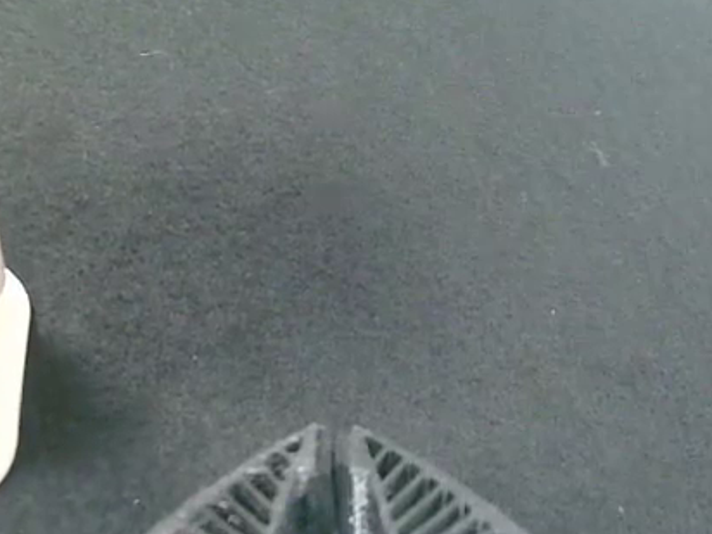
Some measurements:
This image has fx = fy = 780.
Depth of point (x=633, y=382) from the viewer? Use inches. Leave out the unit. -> 8.8
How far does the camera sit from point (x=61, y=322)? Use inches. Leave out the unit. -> 7.9
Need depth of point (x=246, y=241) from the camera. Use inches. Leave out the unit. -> 8.9
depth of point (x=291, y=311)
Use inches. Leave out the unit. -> 8.5
